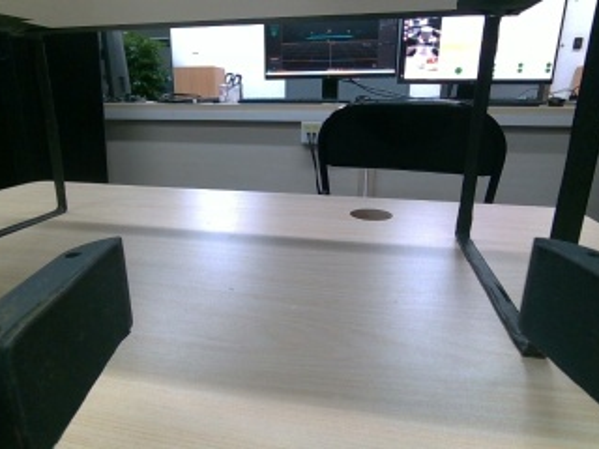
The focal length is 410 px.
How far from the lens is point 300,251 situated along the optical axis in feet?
1.352

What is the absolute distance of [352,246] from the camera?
0.432m

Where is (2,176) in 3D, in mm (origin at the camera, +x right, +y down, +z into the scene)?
(-1051, -169, 1396)

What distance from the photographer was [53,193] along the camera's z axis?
63.9cm

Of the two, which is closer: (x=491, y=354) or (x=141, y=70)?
(x=491, y=354)

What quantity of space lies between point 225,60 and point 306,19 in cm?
350.9

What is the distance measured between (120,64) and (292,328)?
2.158m

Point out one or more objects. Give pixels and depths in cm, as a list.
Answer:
- black chair (409, 141): 97.6 cm

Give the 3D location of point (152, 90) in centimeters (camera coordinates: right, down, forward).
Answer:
(-137.6, -125.2, 375.4)

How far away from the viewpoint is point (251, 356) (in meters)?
0.245

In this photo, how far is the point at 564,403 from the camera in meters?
0.220

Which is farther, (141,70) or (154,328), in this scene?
(141,70)

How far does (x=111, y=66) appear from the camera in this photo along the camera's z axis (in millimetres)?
1961

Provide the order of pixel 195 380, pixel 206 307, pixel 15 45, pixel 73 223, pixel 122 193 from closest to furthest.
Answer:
pixel 195 380
pixel 206 307
pixel 73 223
pixel 122 193
pixel 15 45

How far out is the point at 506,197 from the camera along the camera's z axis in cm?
154.9

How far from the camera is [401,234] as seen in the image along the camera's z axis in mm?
470

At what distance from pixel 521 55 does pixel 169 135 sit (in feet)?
4.805

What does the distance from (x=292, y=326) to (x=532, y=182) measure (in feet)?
4.999
